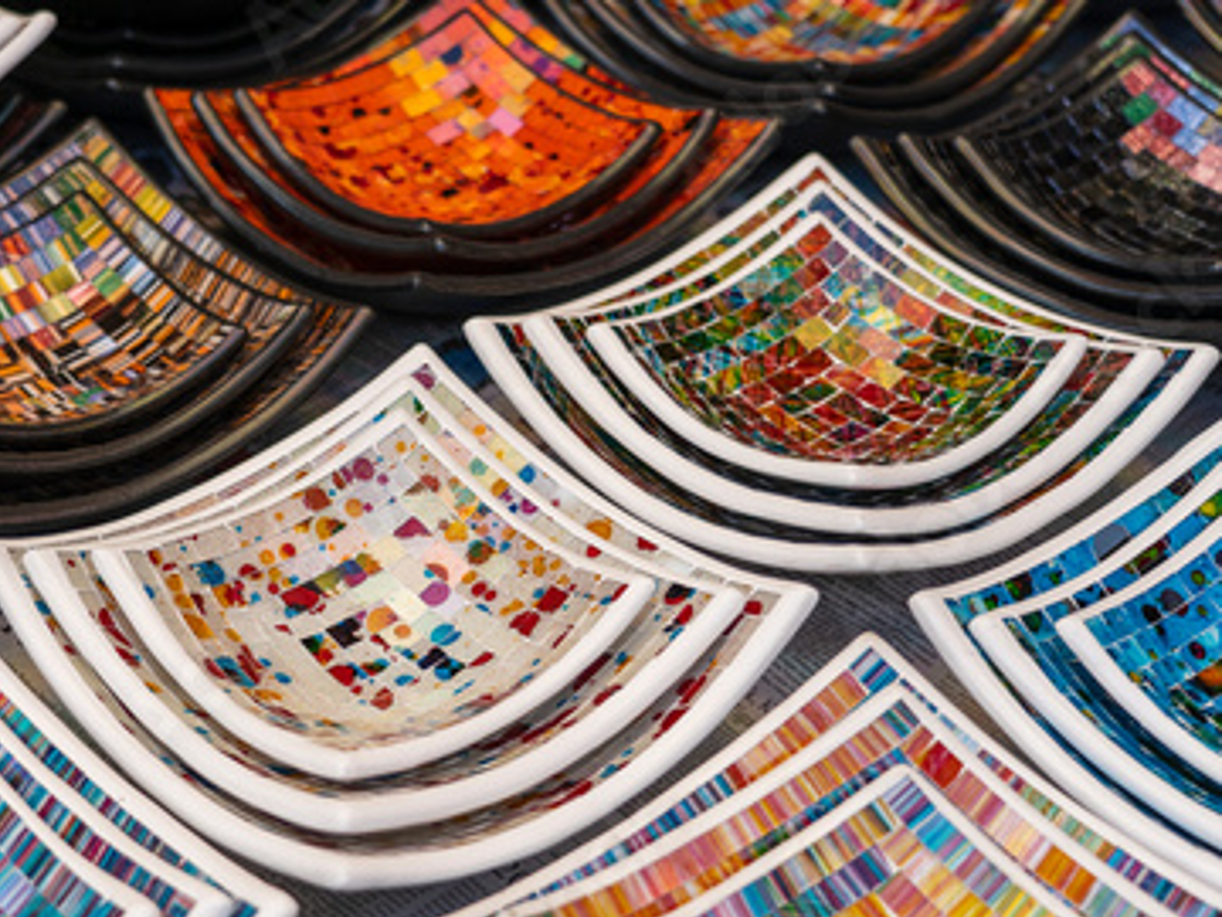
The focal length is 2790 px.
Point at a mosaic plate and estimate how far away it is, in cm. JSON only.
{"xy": [466, 826], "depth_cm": 83.0}
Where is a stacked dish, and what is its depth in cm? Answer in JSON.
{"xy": [392, 643], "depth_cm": 92.1}
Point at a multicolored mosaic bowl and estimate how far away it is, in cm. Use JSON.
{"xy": [473, 779], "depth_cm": 82.4}
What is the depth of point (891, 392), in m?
0.995
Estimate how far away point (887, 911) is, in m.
0.845
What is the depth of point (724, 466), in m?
0.931
